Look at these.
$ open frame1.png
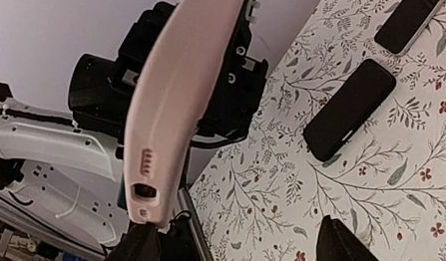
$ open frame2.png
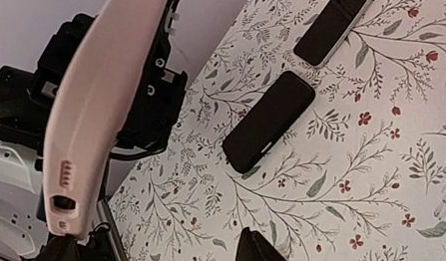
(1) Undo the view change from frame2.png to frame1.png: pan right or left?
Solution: right
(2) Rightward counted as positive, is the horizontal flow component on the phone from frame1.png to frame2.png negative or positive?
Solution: negative
